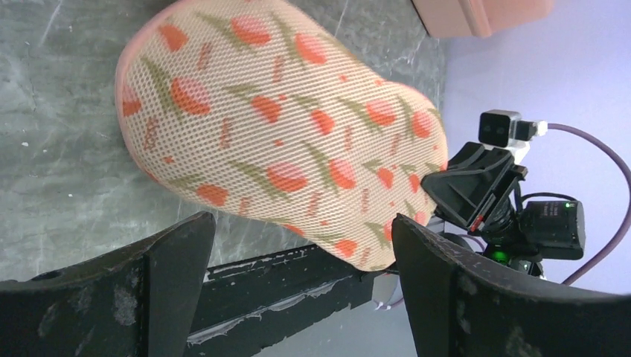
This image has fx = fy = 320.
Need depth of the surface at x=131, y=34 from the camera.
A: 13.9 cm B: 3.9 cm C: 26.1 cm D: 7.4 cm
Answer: C: 26.1 cm
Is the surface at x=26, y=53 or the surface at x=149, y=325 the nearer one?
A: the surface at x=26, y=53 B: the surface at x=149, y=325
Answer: B: the surface at x=149, y=325
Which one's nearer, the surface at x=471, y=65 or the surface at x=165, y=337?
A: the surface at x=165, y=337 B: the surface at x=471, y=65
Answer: A: the surface at x=165, y=337
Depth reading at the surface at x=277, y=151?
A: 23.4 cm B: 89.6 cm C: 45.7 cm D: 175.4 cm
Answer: A: 23.4 cm
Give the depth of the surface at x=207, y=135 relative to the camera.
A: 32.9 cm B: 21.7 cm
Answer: B: 21.7 cm
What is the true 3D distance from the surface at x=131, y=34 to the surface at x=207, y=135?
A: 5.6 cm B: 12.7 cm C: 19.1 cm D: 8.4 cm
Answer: B: 12.7 cm
